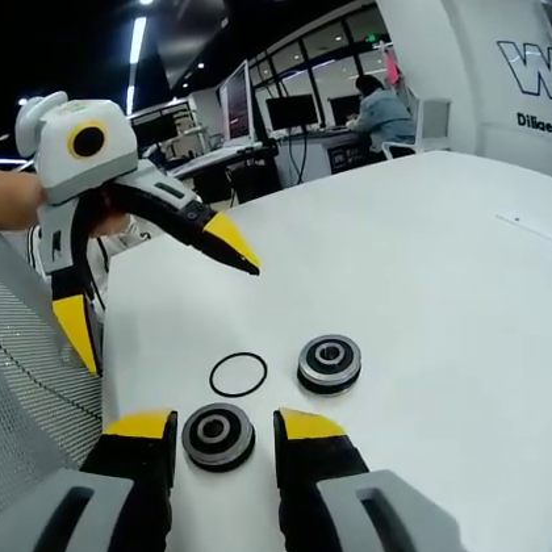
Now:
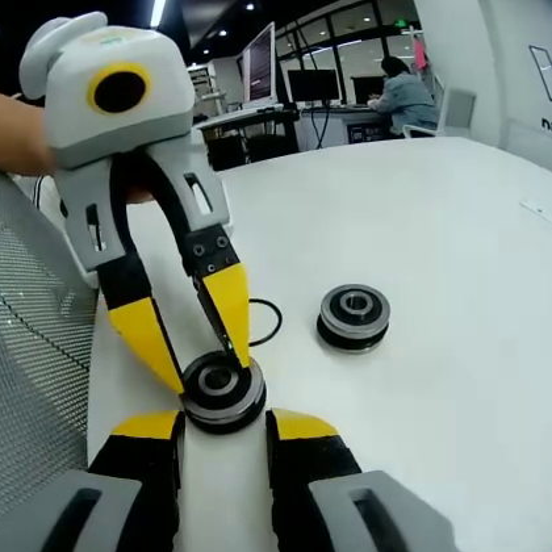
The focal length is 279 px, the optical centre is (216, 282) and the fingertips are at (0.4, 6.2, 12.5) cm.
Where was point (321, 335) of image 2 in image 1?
[301, 384]
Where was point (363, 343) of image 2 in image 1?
[340, 387]
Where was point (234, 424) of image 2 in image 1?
[230, 464]
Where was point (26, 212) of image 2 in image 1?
[27, 274]
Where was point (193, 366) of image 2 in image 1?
[192, 419]
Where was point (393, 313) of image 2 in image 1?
[365, 354]
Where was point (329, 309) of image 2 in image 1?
[305, 361]
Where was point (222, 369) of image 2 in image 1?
[217, 420]
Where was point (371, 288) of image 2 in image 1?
[343, 336]
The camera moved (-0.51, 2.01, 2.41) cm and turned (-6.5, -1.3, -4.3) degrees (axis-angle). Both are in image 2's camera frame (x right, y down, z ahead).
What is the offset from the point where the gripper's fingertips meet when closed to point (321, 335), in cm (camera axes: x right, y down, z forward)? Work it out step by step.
Same point in image 1: (301, 384)
Lens distortion: small
With the camera's turn undone = (301, 384) rotated by (6.5, 1.3, 4.3) degrees = (298, 356)
Shift in x = 298 - 321 = -23 px
Pixels from centre = 298 - 216 = 82 px
Depth = (focal length · move right - pixels from centre · move ahead) / shift = (279 · (-0.51) - 82 · 2.41) / (-23) = (-142.29 - 197.62) / (-23) = -339.91 / (-23) = 14.8 cm
Right of the camera ≈ 5.9 cm
Down from the camera ≈ 3.0 cm
Offset = (right, down, depth) - fingertips = (5.9, 3.0, 14.8) - (0.4, 6.2, 12.5) = (5.5, -3.2, 2.3) cm
Between the fingers? no
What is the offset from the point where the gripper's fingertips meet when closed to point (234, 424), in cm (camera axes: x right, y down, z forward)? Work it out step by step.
Same point in image 1: (230, 464)
Lens distortion: too large to triangulate
Depth by eye ≈ 11.7 cm
Right of the camera ≈ 0.8 cm
Down from the camera ≈ 6.6 cm
Offset = (right, down, depth) - fingertips = (0.8, 6.6, 11.7) - (0.4, 6.2, 12.5) = (0.4, 0.4, -0.8) cm
Between the fingers? yes
